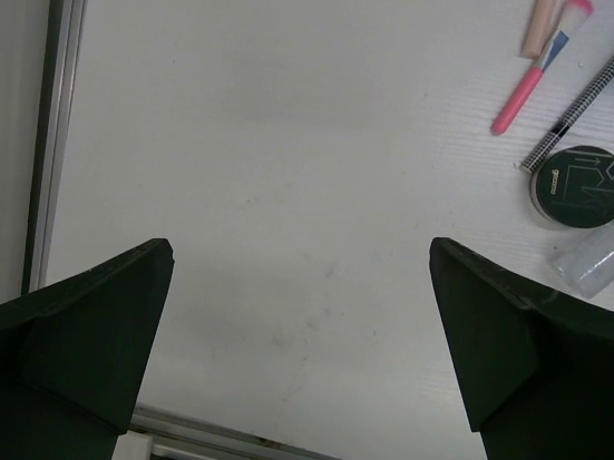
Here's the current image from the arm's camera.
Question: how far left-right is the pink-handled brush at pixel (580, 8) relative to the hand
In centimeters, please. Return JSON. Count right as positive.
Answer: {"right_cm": 21.8}

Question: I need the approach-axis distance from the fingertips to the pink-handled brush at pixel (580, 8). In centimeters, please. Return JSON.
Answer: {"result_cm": 25.1}

